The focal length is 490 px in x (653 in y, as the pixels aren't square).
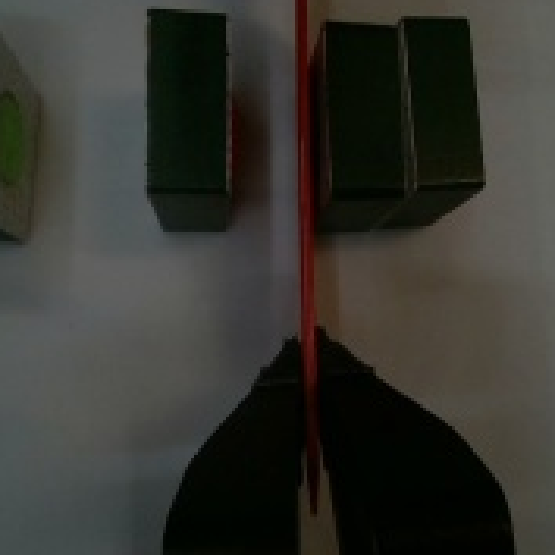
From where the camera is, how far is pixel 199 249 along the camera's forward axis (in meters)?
0.143

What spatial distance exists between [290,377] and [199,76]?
0.186ft

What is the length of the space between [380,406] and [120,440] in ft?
0.250

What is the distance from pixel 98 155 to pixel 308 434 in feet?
0.281

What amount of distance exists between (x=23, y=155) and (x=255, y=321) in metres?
0.070

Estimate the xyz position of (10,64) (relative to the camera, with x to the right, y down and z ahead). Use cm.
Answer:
(-6.5, -3.9, 12.1)

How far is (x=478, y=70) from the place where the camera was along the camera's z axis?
0.155 metres

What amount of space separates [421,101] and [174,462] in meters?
0.098

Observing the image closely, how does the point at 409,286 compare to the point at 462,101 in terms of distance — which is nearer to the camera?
the point at 462,101

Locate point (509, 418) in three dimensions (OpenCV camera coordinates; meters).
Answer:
(0.072, 0.033, 0.144)

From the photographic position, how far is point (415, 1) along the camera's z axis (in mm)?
156

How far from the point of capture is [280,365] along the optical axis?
0.406 ft

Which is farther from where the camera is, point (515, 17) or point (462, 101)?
point (515, 17)

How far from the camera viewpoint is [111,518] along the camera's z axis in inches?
5.27

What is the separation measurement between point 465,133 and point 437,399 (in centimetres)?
6.0

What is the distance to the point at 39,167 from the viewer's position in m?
0.142

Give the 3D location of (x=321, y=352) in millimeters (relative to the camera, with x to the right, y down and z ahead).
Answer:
(12, 15, 131)

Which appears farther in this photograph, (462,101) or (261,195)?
(261,195)

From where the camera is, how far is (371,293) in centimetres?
14.5

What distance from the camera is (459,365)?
145 mm

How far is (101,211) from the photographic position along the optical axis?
0.142 m
